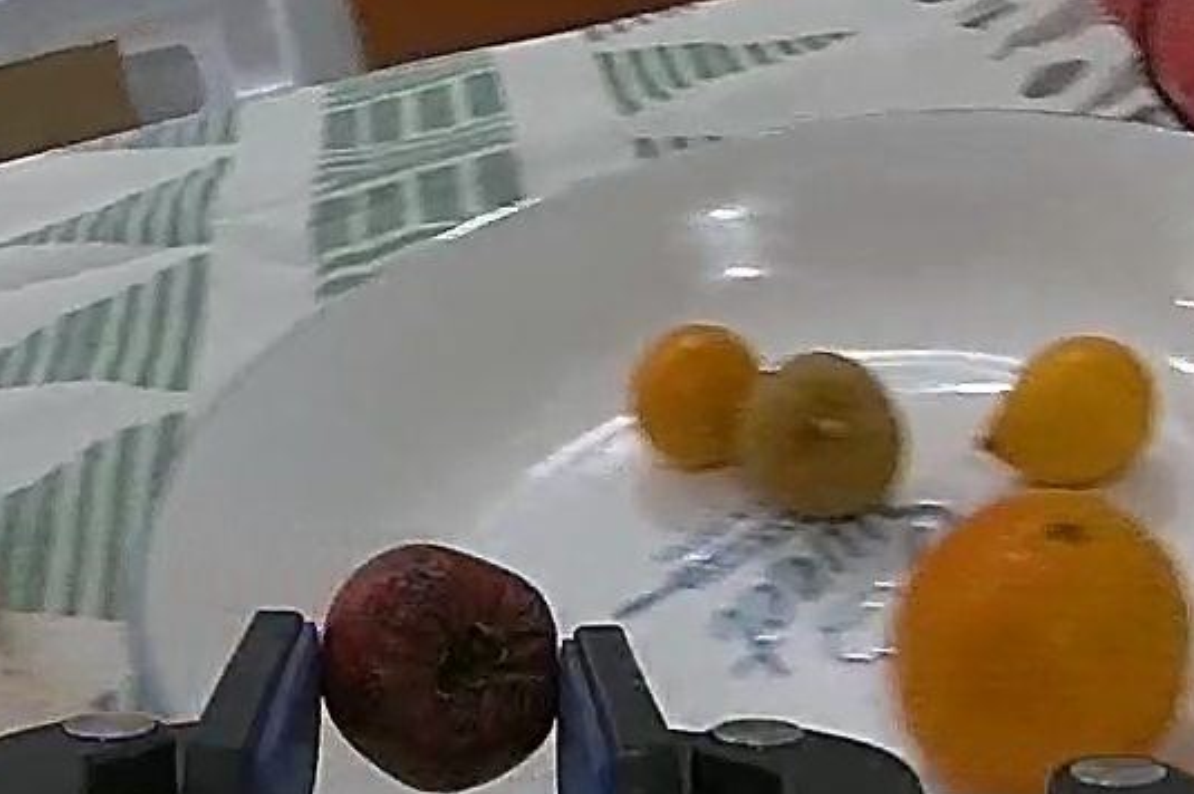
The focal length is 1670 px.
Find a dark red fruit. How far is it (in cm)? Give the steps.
Location: (443, 665)
Edges: (439, 545), (439, 792)
Apparent size = 792 − 545 = 247 px
Actual size ≈ 2.0 cm
Depth = focal length × actual size ÷ apparent size = 1670 × 2.0 ÷ 247 = 13.5 cm
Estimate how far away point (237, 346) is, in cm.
39.4
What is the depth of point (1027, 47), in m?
0.425
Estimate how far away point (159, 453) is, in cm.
35.0
